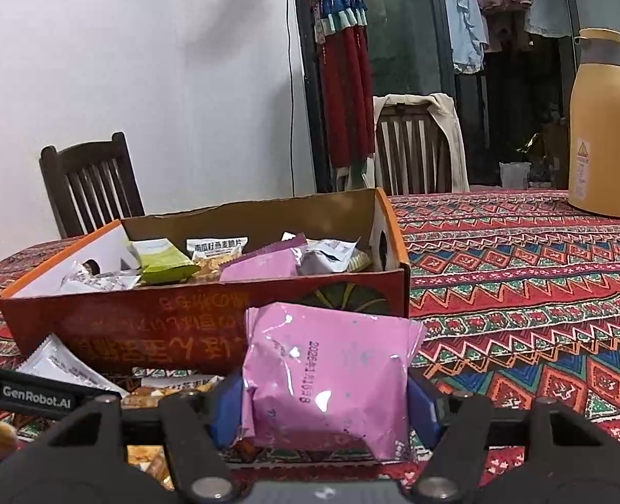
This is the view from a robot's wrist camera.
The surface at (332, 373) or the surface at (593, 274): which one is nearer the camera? surface at (332, 373)
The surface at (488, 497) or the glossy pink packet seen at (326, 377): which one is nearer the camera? surface at (488, 497)
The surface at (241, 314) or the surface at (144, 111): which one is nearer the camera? surface at (241, 314)
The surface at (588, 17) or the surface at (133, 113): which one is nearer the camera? surface at (133, 113)
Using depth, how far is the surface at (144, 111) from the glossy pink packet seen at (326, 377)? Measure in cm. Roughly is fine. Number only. 154
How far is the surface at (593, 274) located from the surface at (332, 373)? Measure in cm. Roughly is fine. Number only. 32
